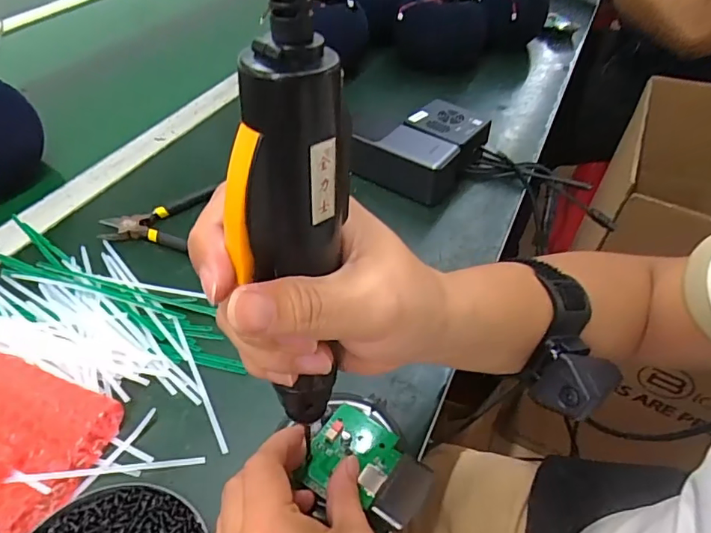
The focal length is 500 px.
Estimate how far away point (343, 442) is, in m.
0.311
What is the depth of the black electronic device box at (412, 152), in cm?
55.7
